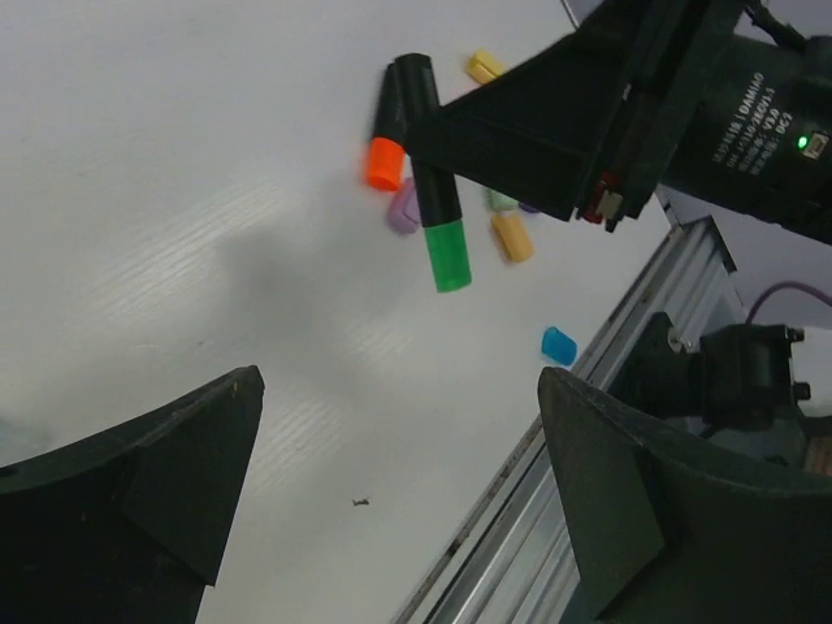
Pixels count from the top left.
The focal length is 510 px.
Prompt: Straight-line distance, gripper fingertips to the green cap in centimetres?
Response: About 9.4 cm.

